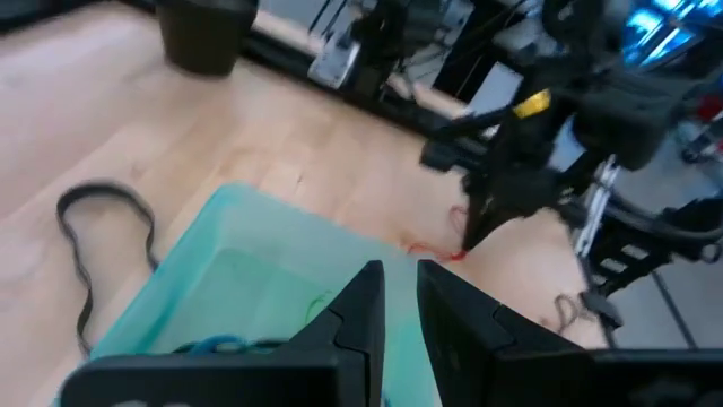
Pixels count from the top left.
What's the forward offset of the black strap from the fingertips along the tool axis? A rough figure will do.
184 mm
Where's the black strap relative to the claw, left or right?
left
